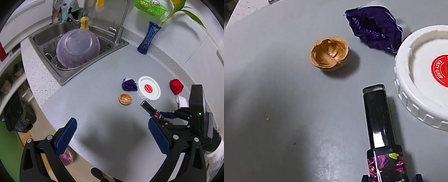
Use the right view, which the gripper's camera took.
Operator: Estimate depth: the grey countertop at 268,124. Give it in cm. Return JSON.
Robot: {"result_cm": 17.0}
Operator: Estimate the camera's range to the spot at pixel 337,170. Give it in cm. Return JSON.
Robot: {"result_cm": 13.3}
Operator: Note to self: check how much farther the crumpled purple wrapper at 374,27 is from the camera than the flowered black tube at 394,179. Give it in cm. Return JSON.
Robot: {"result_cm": 6.2}
